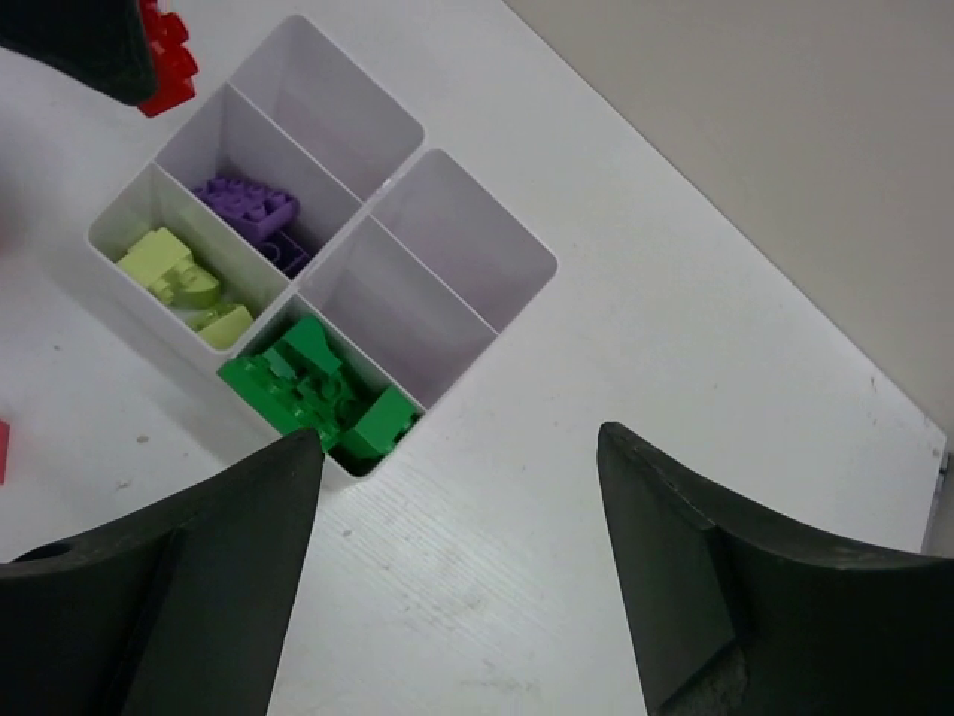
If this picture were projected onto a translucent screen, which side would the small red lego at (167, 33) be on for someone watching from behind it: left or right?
Right.
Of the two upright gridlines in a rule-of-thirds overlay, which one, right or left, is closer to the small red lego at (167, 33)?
Left.
